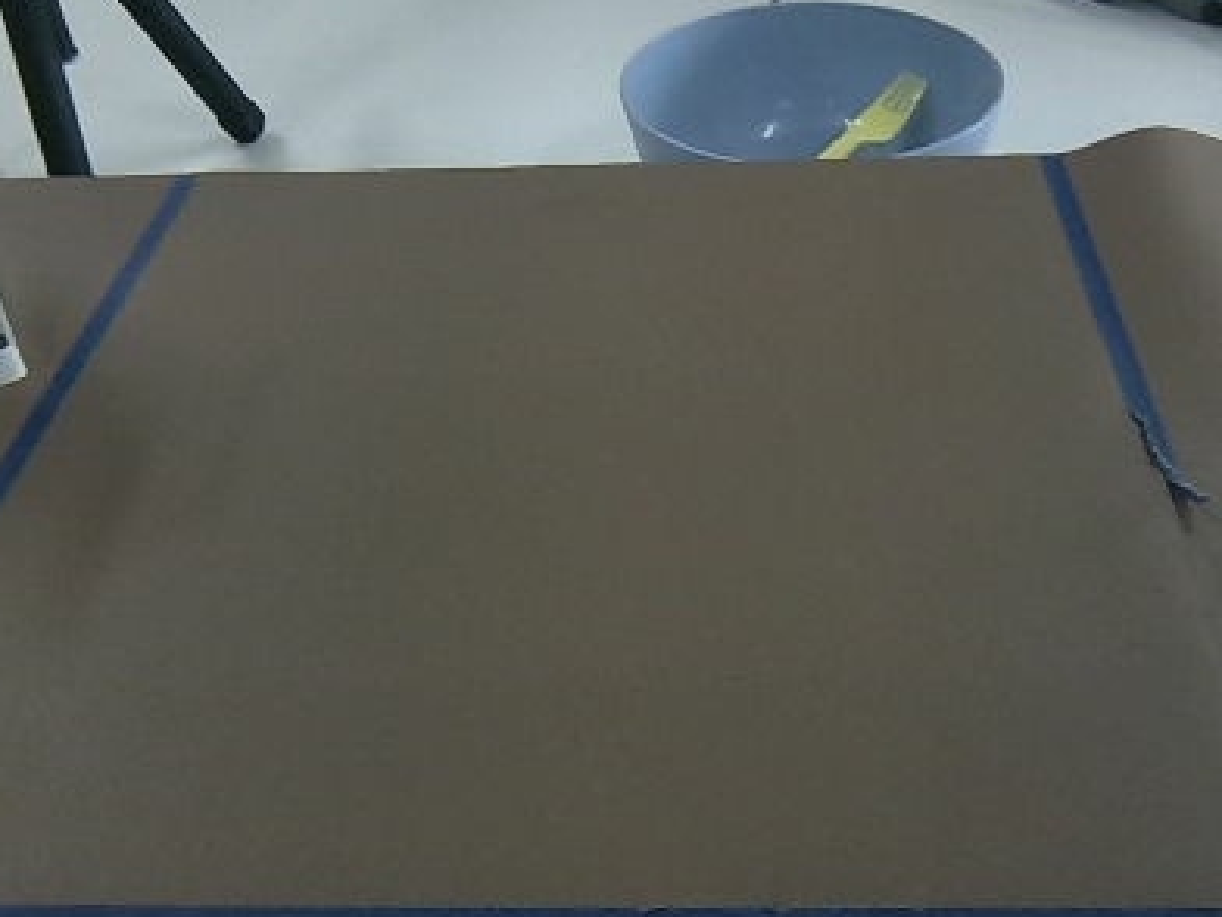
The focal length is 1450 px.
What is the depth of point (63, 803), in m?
0.396
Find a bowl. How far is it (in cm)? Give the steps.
Location: (743, 85)
Edges: (621, 82), (1002, 82)
Span in pixels = 1002 - 621 = 381 px
Actual span ~ 19.5 cm
Depth = focal length * actual span / span in pixels = 1450 * 19.5 / 381 = 74.2 cm
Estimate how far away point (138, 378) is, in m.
0.550
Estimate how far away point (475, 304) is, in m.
0.581
